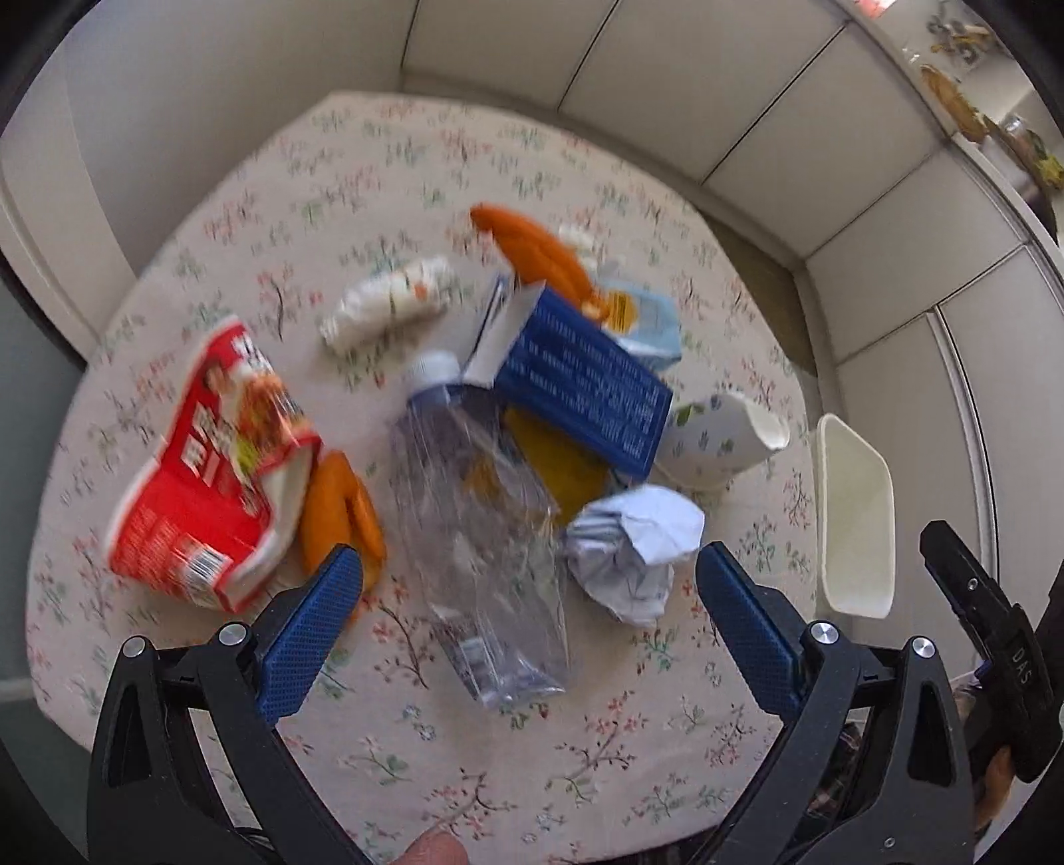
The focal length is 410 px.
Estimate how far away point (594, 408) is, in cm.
19.7
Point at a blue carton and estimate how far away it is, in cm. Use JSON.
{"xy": [552, 361], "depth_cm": 18.1}
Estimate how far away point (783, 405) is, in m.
0.395
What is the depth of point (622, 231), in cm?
36.8
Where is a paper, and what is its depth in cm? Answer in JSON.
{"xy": [626, 541], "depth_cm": 19.4}
